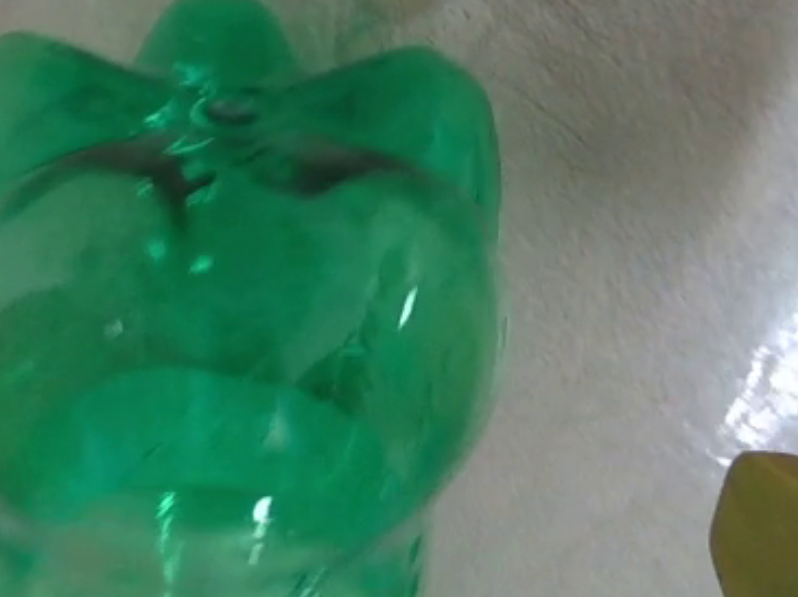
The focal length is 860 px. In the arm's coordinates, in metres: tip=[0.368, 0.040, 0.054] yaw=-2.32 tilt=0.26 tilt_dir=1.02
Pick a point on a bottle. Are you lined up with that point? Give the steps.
Bottle: pixel (270, 246)
Spot straight below the gripper: (351, 275)
Error right in the image: about -0.005 m
Error up in the image: about 0.024 m
Image right, in the arm's axes = (cos(yaw), sin(yaw)) = (cos(-2.32), sin(-2.32)) = (-0.681, -0.732)
Image up, in the arm's axes = (-sin(yaw), cos(yaw)) = (0.732, -0.681)
Move = error right * image right + error up * image up = -0.005 * (-0.681, -0.732) + 0.024 * (0.732, -0.681) = (0.021, -0.013) m
Target = tip + move = (0.368, 0.040) + (0.021, -0.013) = (0.389, 0.027) m
Length of the move = sqrt(0.021^2 + (-0.013)^2) = 0.025 m
Lined up (within 0.02 m)? 0.025 >= 0.02, so no
